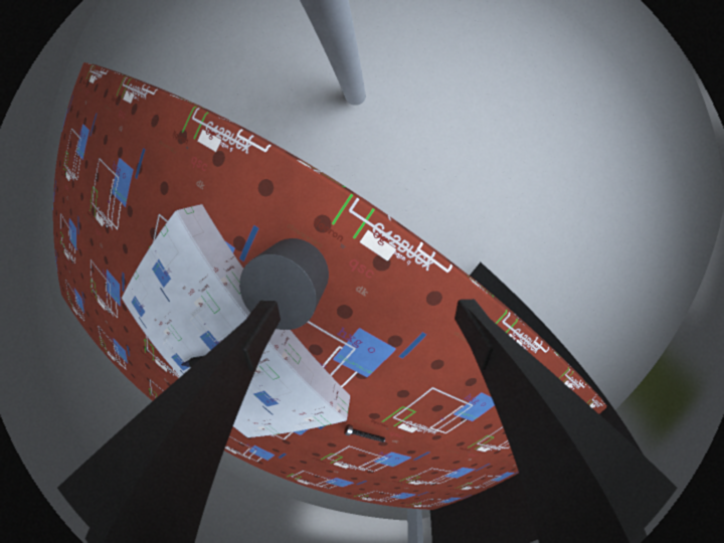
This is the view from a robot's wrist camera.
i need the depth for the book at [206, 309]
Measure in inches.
Close to 6.8 in.
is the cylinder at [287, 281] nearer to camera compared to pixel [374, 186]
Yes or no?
Yes
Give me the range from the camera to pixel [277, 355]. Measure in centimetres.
I'd say 18.4 cm.
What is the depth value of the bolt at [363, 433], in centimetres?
Depth: 25.9 cm.
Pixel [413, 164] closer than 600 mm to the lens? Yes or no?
No
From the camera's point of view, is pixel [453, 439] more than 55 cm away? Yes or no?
No
